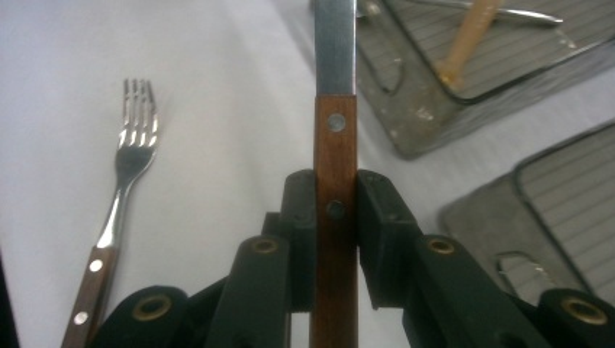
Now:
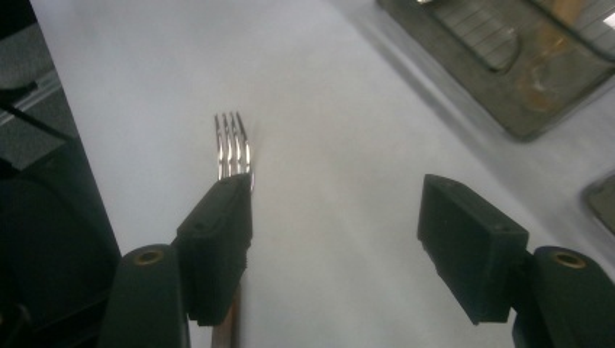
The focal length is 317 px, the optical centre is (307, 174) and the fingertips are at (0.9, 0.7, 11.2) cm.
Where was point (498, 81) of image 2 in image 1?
[389, 101]
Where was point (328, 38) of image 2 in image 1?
[259, 29]
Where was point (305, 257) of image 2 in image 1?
[191, 233]
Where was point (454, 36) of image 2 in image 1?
[364, 57]
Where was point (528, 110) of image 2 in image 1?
[409, 132]
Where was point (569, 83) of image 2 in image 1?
[435, 115]
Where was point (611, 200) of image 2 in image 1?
[461, 219]
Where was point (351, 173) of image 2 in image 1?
[252, 160]
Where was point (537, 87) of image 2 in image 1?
[414, 113]
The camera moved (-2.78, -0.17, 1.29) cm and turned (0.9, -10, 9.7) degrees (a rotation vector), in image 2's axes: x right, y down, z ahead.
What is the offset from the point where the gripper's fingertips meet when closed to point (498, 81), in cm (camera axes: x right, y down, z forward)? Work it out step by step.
In image 1: (389, 101)
Lens distortion: small
Without the rotation = (389, 101) rotated by (-0.9, 10, -9.7) degrees = (436, 84)
Shift in x = 436 − 498 = -62 px
Pixels from centre = 436 − 307 = 129 px
Depth = (focal length × move right − pixels from centre × move ahead) ÷ shift = (317 × (-2.78) − 129 × 1.29) ÷ (-62) = (-881.26 − 166.41) ÷ (-62) = -1047.67 ÷ (-62) = 16.9 cm
Right of the camera = (x − centre x) × depth ÷ focal length = (498 − 307) × 16.9 ÷ 317 = 10.2 cm
Down from the camera = (y − centre y) × depth ÷ focal length = (81 − 174) × 16.9 ÷ 317 = -5.0 cm
From the fingertips = (right, down, depth) − fingertips = (10.2, -5.0, 16.9) − (0.9, 0.7, 11.2) = (9.3, -5.7, 5.7) cm
Between the fingers? no
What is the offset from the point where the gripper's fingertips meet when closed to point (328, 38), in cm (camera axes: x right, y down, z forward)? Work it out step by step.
In image 1: (259, 29)
Lens distortion: small
Without the rotation = (259, 29) rotated by (-0.9, 10, -9.7) degrees = (292, 43)
Shift in x = 292 − 328 = -36 px
Pixels from centre = 292 − 307 = -15 px
Depth = (focal length × move right − pixels from centre × move ahead) ÷ shift = (317 × (-2.78) − (-15) × 1.29) ÷ (-36) = (-881.26 − (-19.35)) ÷ (-36) = -861.91 ÷ (-36) = 23.9 cm
Right of the camera = (x − centre x) × depth ÷ focal length = (328 − 307) × 23.9 ÷ 317 = 1.6 cm
Down from the camera = (y − centre y) × depth ÷ focal length = (38 − 174) × 23.9 ÷ 317 = -10.3 cm
From the fingertips = (right, down, depth) − fingertips = (1.6, -10.3, 23.9) − (0.9, 0.7, 11.2) = (0.7, -11.0, 12.7) cm
Between the fingers? no
